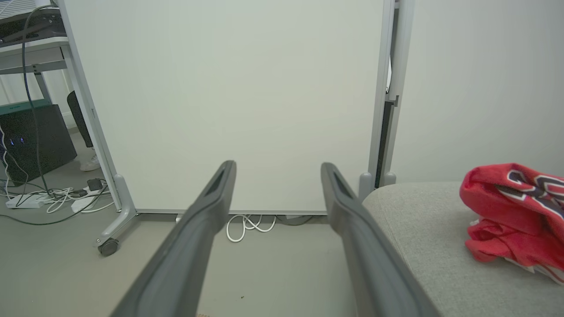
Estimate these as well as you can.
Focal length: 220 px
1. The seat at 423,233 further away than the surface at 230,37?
no
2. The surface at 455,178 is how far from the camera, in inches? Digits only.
28.5
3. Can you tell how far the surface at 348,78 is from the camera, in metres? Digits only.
0.637
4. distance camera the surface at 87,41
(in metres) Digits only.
0.662
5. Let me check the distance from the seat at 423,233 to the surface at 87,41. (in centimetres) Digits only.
102.8
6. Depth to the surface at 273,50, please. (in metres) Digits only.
0.627
